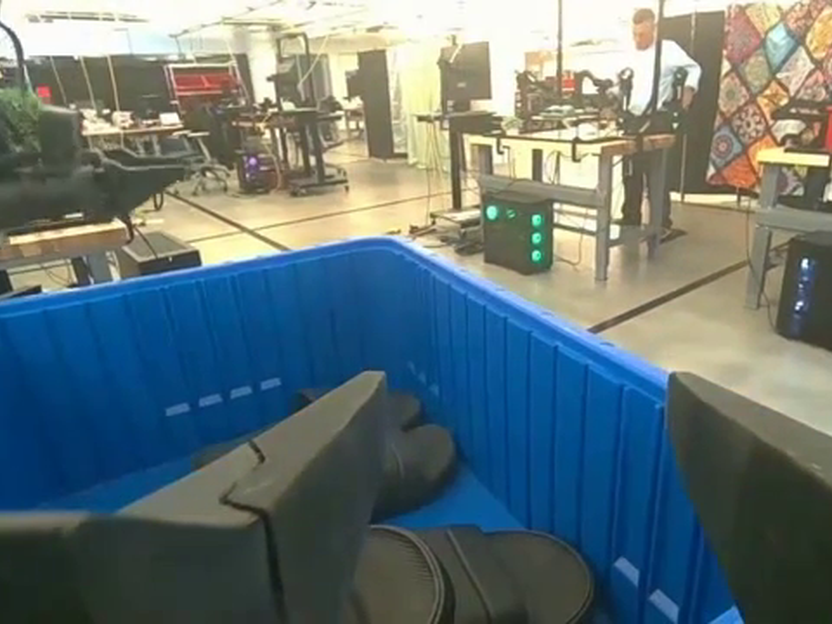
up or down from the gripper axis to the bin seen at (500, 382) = down
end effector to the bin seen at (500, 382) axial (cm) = 30.7
